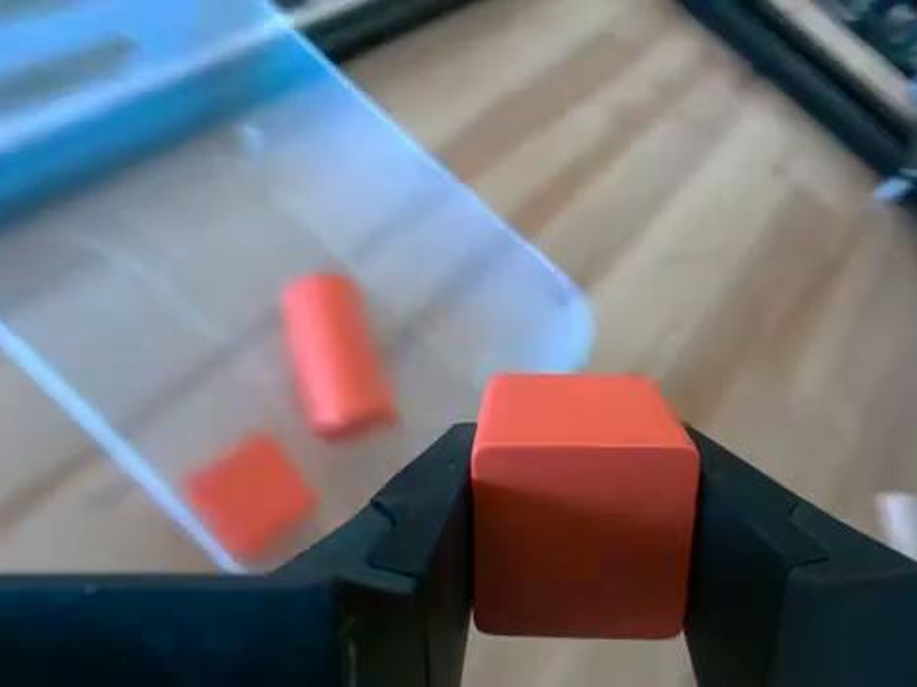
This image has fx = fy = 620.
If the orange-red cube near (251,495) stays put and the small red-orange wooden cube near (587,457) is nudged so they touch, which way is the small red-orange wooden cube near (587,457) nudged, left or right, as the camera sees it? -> left
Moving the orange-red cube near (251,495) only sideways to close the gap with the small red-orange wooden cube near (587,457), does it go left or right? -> right
